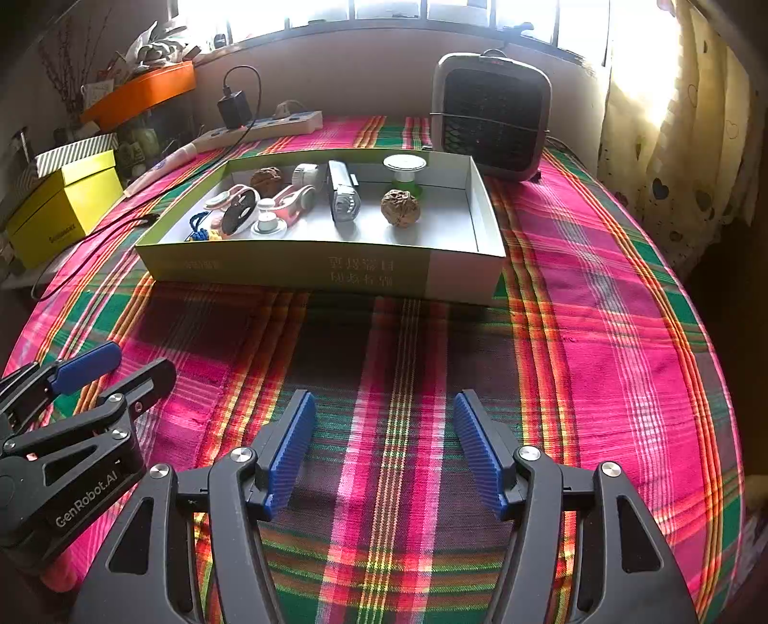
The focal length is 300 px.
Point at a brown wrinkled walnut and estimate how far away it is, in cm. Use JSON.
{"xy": [401, 209], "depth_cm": 18.9}
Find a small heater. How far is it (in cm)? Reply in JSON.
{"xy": [489, 100], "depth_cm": 20.4}
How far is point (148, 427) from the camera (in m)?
0.112
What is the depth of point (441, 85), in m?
0.211
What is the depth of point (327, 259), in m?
0.146
